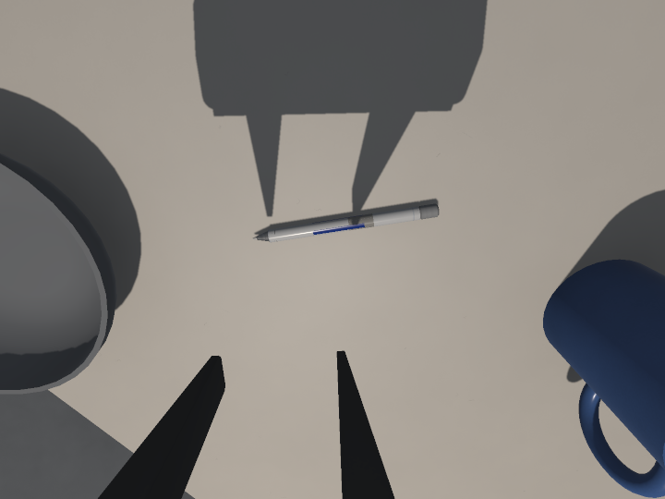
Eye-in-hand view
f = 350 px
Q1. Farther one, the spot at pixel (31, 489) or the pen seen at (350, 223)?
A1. The spot at pixel (31, 489) lies farther out.

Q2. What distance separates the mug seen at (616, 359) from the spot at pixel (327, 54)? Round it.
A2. My estimate is 20 centimeters.

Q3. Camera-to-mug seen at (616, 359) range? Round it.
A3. I'd estimate 16 centimeters.

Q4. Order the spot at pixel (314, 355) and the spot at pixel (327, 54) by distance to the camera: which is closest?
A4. Closer: the spot at pixel (327, 54)

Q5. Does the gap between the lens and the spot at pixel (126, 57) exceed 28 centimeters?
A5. no

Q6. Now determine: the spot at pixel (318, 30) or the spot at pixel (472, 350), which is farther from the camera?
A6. The spot at pixel (472, 350) lies farther out.

